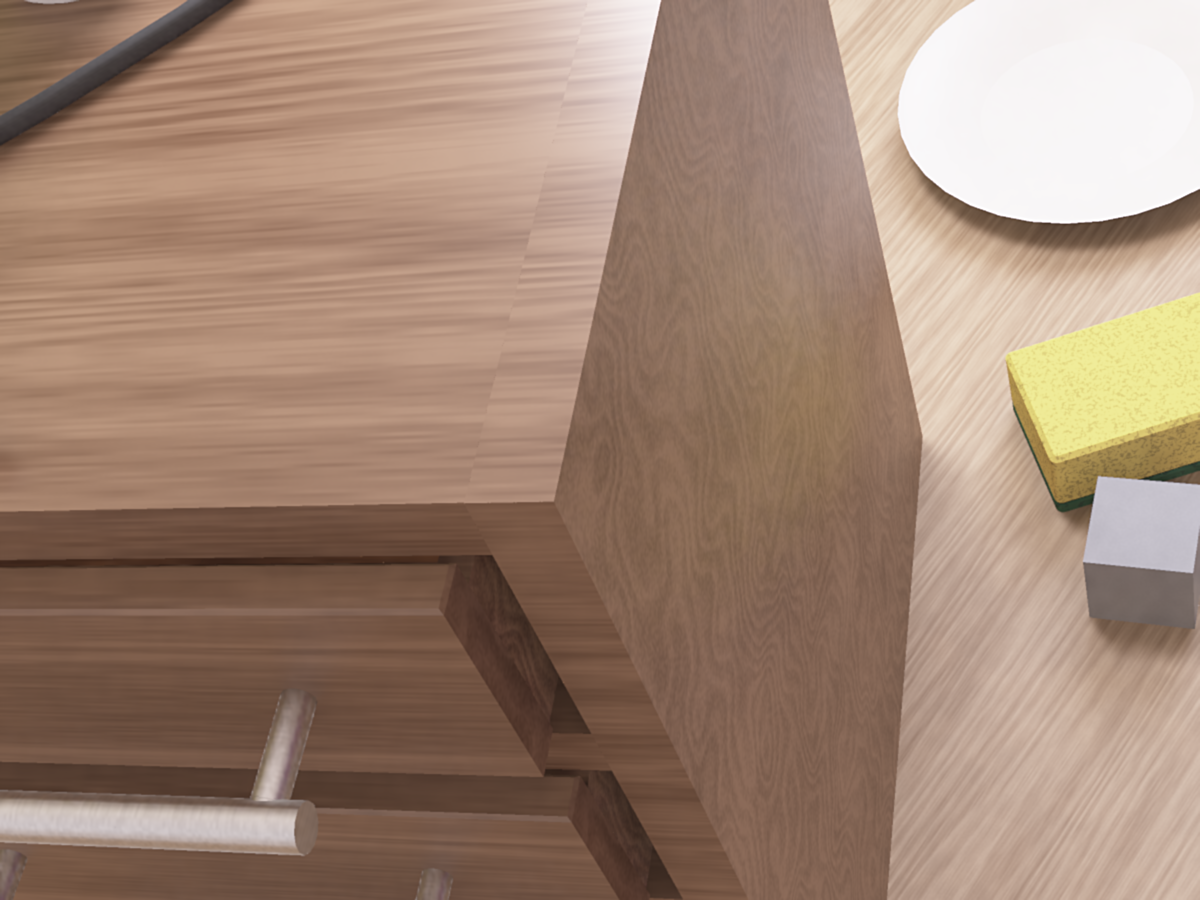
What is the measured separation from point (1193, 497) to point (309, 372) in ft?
1.42

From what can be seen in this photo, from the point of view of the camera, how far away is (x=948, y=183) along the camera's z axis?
86.7 cm

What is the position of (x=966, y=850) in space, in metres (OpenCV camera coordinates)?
(0.135, 0.148, 0.689)

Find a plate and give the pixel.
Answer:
(1059, 106)

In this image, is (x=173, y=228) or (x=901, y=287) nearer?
(x=173, y=228)

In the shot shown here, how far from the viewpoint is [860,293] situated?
66.6 cm

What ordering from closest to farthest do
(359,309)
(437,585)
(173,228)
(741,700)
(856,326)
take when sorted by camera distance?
(437,585) → (359,309) → (173,228) → (741,700) → (856,326)

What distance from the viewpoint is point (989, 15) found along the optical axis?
0.93 m

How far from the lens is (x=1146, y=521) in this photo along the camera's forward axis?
2.316 feet

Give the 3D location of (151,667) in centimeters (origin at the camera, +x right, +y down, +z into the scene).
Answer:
(-9.6, 4.7, 40.1)

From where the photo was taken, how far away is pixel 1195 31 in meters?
0.89

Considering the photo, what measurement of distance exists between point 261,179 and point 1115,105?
22.62 inches

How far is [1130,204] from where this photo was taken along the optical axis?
832 millimetres

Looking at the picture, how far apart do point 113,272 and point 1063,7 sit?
63.7 cm

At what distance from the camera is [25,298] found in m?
0.42

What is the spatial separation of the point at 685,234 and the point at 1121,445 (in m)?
0.35

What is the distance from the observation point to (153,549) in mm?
384

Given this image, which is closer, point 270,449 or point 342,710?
point 270,449
